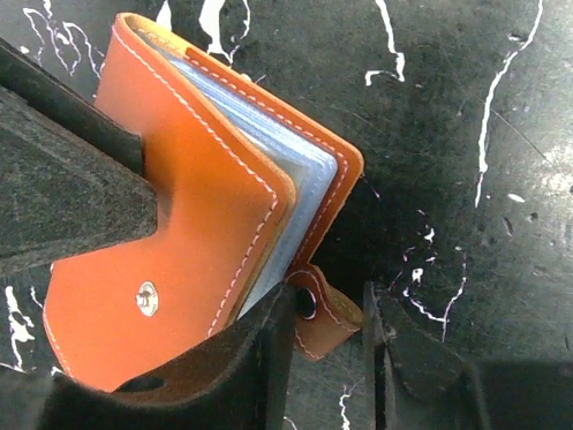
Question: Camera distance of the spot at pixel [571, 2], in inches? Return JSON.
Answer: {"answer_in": 4.2}

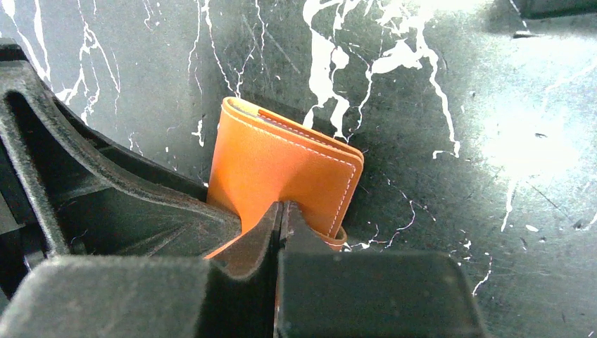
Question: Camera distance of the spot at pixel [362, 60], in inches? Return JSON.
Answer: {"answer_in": 5.0}

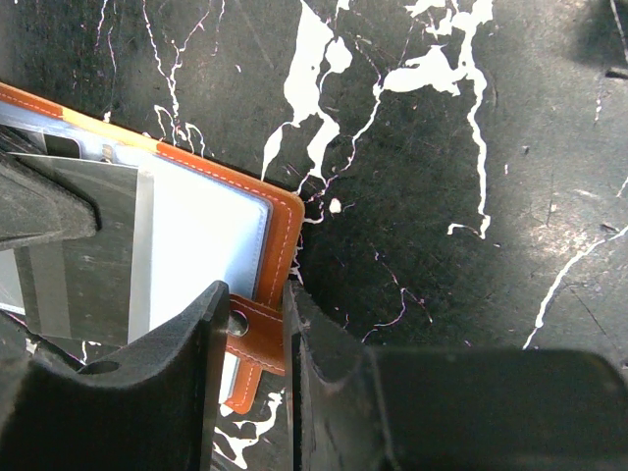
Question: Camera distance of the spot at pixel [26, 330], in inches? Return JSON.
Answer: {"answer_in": 9.0}

